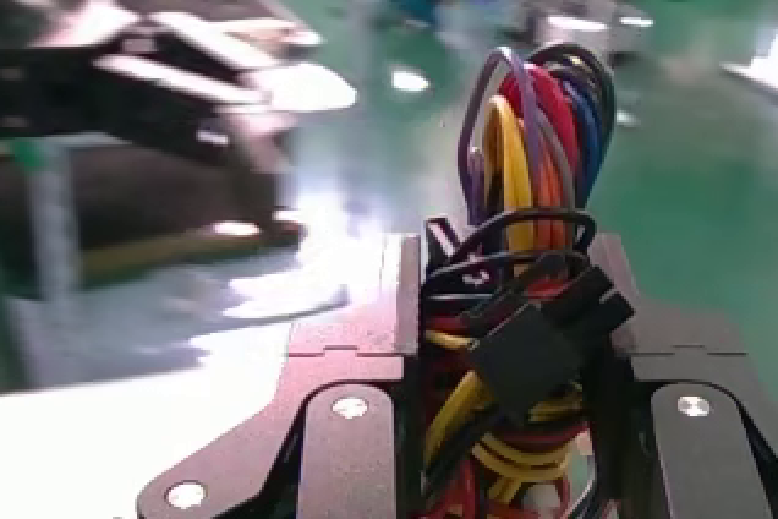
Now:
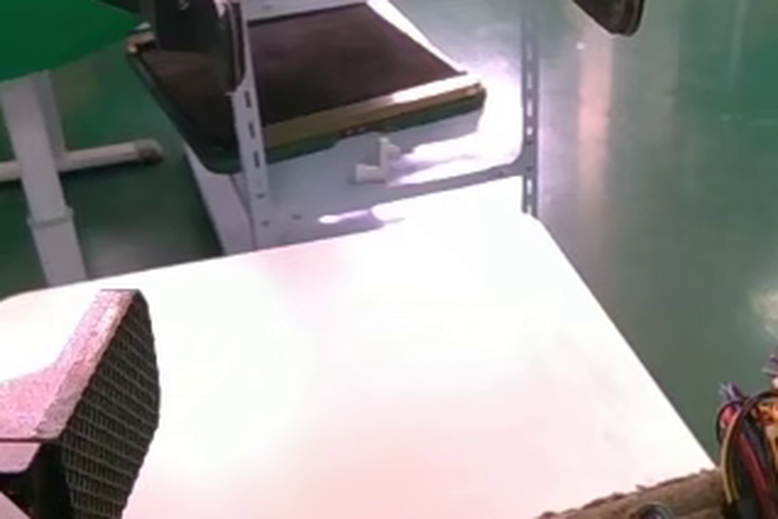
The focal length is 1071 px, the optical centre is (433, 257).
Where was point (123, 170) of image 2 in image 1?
out of view
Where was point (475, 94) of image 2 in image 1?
[292, 231]
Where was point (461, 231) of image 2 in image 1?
[256, 375]
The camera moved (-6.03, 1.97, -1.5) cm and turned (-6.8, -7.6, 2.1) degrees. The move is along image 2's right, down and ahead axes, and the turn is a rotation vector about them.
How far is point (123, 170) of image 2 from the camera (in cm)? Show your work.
Match in image 1: out of view, so can't triangulate
Estimated depth: about 249.3 cm
